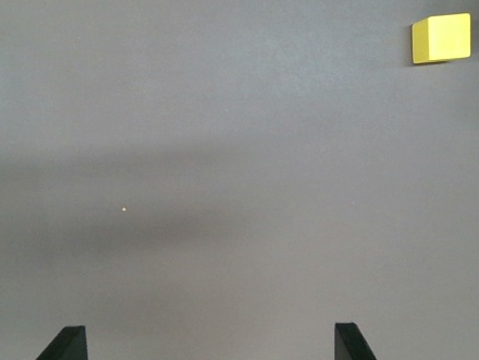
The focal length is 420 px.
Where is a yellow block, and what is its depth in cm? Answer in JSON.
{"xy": [443, 35], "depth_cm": 48.8}
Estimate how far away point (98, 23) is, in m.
0.535
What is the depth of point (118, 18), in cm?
53.3
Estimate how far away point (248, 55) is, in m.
0.541
